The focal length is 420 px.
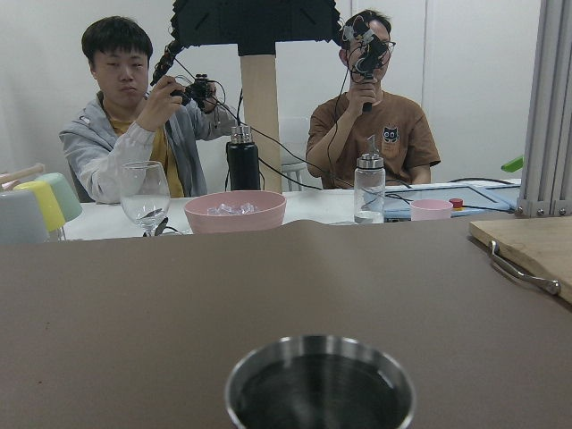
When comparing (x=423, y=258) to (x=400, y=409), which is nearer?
(x=400, y=409)

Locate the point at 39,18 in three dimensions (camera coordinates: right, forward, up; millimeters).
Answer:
(-1291, 2159, 1039)

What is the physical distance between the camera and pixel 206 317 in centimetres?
36.9

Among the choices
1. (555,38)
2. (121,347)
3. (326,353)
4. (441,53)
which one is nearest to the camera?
(326,353)

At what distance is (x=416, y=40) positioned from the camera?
7.684 feet

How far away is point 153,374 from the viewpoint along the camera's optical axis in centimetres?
29.5

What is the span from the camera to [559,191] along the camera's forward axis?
57.5cm

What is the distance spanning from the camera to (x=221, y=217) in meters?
0.705

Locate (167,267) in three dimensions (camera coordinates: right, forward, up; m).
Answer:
(-0.138, 0.483, -0.059)

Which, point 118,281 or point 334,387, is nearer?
point 334,387

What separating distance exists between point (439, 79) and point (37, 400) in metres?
2.561

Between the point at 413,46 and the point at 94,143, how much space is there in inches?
72.05

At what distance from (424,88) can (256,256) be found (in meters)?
2.242

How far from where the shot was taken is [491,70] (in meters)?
2.434

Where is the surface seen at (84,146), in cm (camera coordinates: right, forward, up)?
(-64.2, 131.9, 22.4)

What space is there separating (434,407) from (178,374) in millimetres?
172

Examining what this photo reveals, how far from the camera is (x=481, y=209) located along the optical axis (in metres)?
0.903

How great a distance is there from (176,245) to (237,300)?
192 millimetres

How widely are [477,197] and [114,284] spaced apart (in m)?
0.853

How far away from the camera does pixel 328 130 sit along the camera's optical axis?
61.85 inches

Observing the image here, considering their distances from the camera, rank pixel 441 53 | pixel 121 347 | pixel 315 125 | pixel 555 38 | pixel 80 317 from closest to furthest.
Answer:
pixel 121 347 < pixel 80 317 < pixel 555 38 < pixel 315 125 < pixel 441 53

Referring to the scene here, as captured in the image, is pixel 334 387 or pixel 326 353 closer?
pixel 334 387

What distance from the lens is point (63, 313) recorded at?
387 mm
